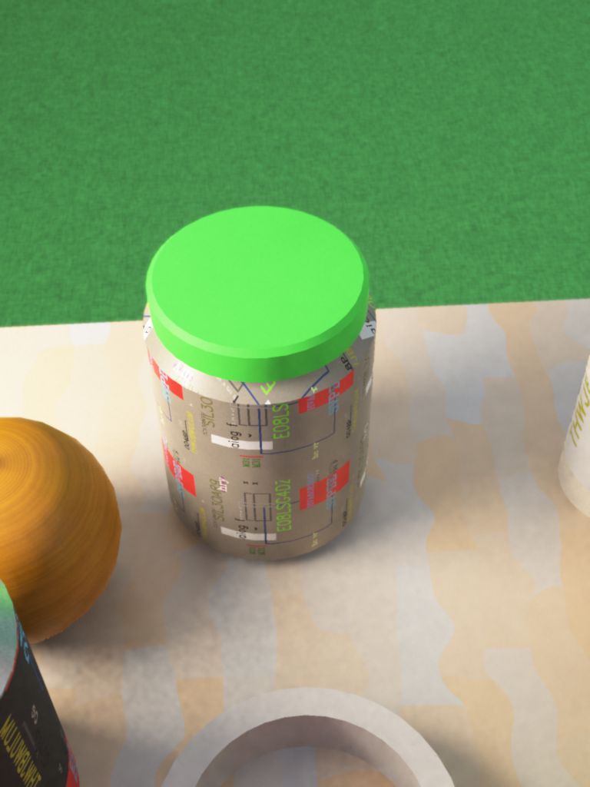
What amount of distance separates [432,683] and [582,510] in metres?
0.10

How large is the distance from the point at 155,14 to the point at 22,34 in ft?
0.99

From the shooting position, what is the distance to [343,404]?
35.8cm

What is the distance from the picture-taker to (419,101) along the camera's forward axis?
220.0 centimetres

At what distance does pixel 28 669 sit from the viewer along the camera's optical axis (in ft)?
0.94

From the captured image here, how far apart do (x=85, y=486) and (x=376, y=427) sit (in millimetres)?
144

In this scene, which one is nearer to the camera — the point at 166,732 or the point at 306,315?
the point at 306,315

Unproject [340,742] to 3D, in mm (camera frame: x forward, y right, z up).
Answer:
(359, 15, -117)

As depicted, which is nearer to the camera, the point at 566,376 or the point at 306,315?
the point at 306,315

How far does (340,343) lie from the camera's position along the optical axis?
340 millimetres

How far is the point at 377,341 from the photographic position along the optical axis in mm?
493

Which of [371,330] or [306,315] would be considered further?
[371,330]

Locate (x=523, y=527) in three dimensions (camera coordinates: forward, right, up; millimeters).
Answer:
(424, 90, -53)

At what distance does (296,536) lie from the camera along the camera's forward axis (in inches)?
15.68

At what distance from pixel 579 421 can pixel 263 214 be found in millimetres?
144

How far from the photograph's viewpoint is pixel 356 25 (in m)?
2.40

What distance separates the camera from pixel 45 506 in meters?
0.35

